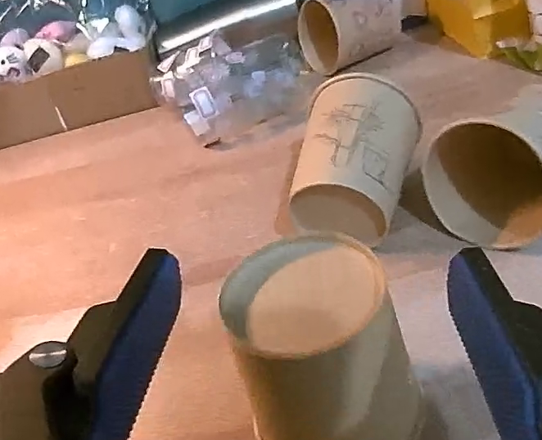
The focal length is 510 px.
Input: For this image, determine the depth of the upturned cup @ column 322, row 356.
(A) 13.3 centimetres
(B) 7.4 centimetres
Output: A
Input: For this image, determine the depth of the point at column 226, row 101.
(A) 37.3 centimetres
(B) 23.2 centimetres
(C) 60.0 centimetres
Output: A
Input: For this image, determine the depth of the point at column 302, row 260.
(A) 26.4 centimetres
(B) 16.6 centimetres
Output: B
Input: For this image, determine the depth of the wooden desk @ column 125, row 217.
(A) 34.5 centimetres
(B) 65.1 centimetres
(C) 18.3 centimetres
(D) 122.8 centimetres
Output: A
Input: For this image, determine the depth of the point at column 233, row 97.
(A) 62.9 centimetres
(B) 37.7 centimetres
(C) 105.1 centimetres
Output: B
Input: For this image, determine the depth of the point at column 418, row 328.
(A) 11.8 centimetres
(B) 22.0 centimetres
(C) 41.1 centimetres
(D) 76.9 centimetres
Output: B
